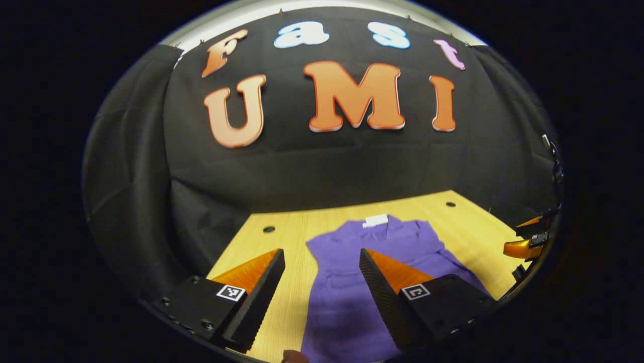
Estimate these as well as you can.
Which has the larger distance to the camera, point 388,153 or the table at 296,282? point 388,153
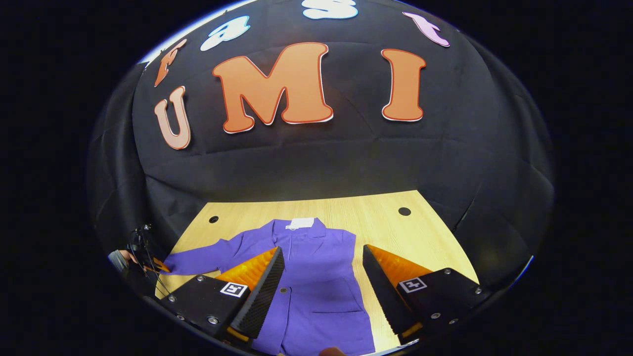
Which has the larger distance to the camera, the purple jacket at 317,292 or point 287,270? point 287,270
